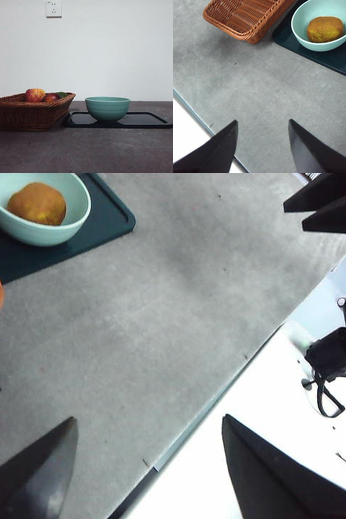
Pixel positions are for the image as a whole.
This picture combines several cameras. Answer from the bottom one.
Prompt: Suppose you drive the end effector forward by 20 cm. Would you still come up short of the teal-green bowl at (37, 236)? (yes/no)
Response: yes

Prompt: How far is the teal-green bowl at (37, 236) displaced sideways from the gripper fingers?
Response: left: 12.4 cm

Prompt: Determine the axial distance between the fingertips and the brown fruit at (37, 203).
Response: 30.0 cm

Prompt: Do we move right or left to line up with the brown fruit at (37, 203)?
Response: left

